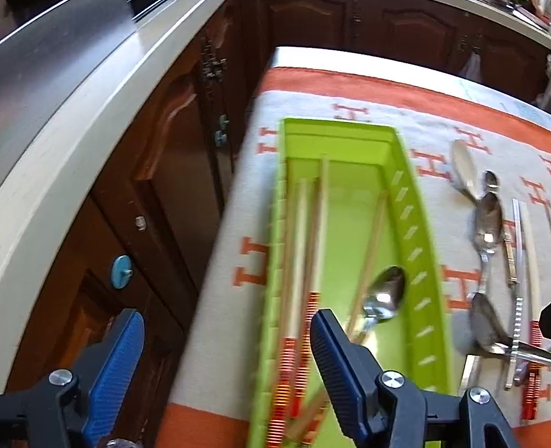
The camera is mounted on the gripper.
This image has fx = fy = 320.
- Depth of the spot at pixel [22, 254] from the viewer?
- Somewhere near 147 mm.
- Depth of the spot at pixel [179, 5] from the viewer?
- Somewhere near 407 mm.
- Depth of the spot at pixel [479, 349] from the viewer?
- Somewhere near 209 mm.
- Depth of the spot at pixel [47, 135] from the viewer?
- Somewhere near 204 mm.
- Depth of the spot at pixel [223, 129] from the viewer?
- Somewhere near 709 mm.
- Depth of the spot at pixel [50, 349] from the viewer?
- Somewhere near 198 mm.
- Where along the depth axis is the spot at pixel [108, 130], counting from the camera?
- Somewhere near 234 mm.
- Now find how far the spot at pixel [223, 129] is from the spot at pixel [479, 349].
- approx 658 mm
